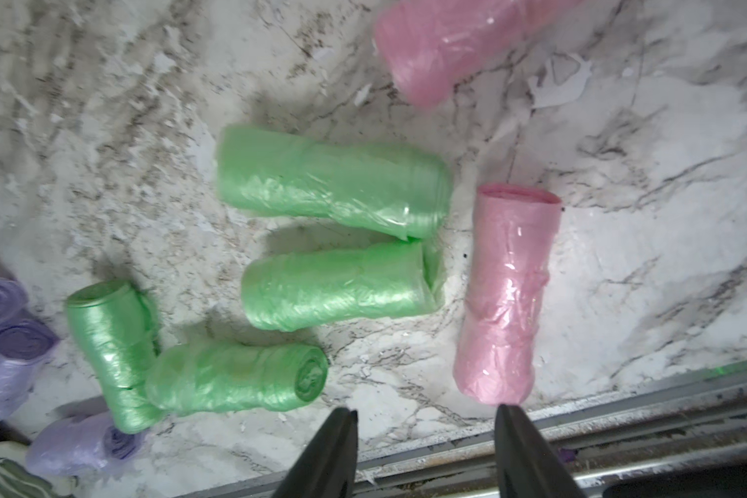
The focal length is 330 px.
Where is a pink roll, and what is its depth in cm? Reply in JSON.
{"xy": [506, 294], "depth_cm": 14.5}
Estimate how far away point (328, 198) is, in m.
0.15
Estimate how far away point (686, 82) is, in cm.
13.4
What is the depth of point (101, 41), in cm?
18.2
